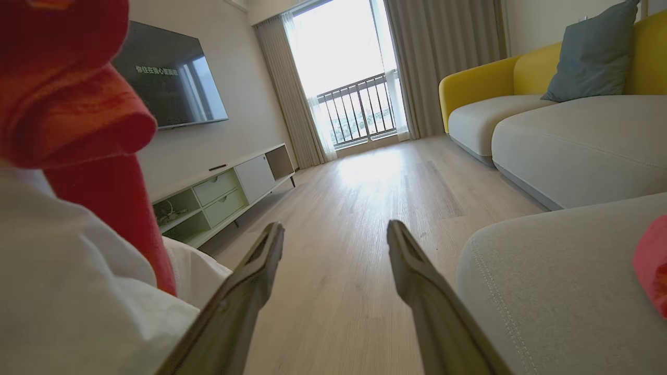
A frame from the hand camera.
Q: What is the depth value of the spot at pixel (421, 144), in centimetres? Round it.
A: 298 centimetres
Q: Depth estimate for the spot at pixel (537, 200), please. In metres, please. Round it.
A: 1.14 metres
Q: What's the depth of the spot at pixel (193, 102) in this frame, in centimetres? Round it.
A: 204 centimetres
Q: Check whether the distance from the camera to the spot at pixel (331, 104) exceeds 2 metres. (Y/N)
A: Y
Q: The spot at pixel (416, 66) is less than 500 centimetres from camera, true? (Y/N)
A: Y
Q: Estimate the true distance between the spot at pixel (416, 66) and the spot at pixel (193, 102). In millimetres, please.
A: 2692 millimetres
